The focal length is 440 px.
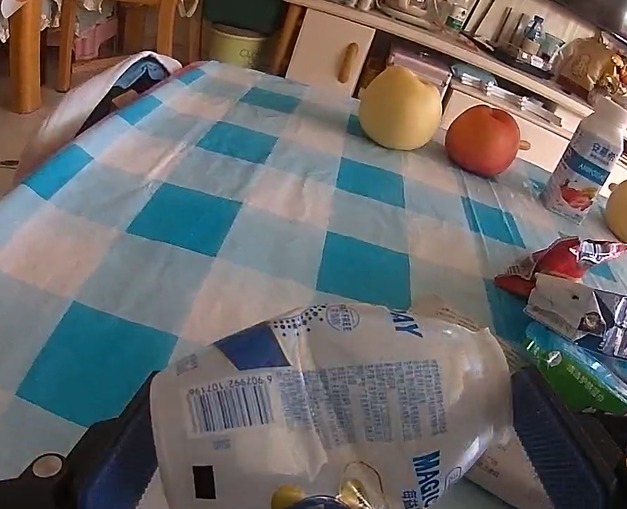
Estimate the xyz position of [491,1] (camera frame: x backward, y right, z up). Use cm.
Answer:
(-140.1, 68.3, 100.2)

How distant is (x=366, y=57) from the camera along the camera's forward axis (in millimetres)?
1368

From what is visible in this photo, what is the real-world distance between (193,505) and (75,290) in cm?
14.6

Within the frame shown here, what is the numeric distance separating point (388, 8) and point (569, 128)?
792 mm

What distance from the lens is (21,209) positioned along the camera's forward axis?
20.9cm

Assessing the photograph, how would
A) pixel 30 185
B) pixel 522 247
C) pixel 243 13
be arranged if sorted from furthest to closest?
pixel 243 13 → pixel 522 247 → pixel 30 185

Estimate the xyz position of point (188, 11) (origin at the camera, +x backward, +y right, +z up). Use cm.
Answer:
(-133.6, -45.7, 85.8)

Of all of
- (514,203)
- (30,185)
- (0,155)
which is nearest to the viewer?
(30,185)

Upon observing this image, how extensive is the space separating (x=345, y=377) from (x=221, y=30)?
1.604 m

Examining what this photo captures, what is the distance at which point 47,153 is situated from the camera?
293 mm

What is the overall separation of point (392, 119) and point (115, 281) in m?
0.280

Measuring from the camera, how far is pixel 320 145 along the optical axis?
37.2cm

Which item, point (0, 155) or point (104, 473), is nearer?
point (104, 473)

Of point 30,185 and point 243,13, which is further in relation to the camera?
point 243,13

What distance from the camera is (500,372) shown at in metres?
0.105

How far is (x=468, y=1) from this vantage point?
1.364 metres

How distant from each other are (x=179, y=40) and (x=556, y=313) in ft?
5.968

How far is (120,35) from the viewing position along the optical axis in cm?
166.1

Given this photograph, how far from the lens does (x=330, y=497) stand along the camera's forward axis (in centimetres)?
8.0

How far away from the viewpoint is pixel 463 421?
3.70 inches

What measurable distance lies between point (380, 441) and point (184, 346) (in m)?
0.119

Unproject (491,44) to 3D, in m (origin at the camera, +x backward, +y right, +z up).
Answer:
(-1.403, 0.656, 0.793)

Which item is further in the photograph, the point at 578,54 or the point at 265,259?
the point at 578,54
